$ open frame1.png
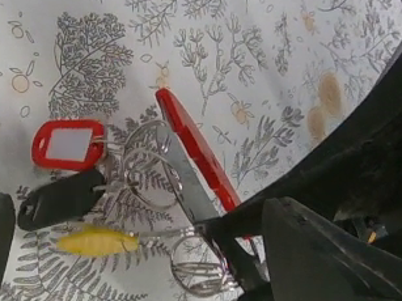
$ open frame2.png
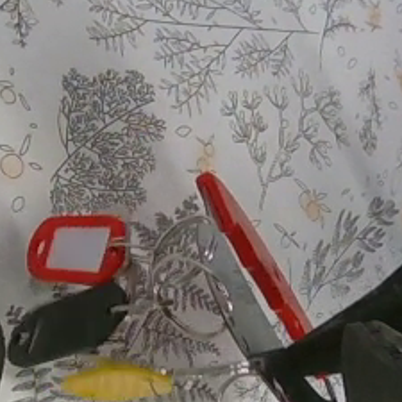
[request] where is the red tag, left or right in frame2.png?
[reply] Left.
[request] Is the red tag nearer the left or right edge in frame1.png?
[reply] Left.
